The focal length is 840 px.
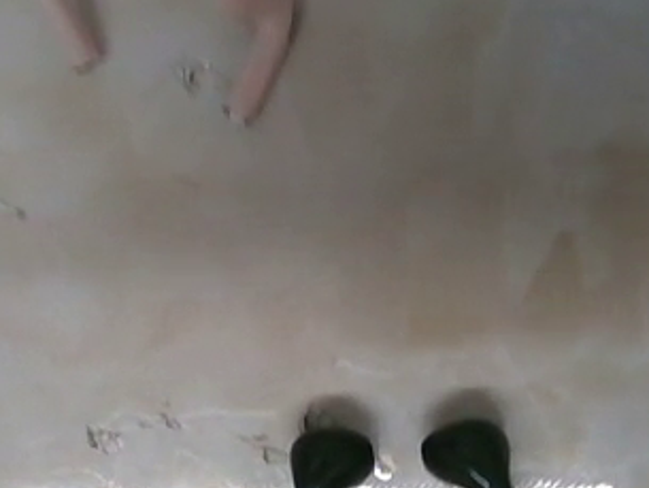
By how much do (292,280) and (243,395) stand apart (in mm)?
26

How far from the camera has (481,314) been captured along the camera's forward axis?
16.2 centimetres

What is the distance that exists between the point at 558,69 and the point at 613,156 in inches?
0.74

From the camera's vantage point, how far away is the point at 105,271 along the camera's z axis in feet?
0.557

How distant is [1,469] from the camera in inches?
7.01

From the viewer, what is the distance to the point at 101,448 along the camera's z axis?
17.5cm

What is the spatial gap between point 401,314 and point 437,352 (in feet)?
0.034

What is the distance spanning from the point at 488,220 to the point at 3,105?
99mm

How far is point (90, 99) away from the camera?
0.166 metres

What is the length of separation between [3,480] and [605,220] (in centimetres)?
13.6

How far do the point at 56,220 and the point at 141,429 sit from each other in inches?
1.85

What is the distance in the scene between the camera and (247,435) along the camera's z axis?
17.0 centimetres

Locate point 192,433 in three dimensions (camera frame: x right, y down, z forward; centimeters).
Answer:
(-2.8, 4.0, 17.2)

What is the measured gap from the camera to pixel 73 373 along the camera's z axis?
17.3 centimetres

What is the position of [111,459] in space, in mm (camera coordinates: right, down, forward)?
(-46, 46, 175)

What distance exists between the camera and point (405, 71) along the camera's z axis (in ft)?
0.519

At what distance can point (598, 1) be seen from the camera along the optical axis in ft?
0.501

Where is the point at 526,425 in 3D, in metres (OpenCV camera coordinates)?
(0.039, 0.035, 0.163)
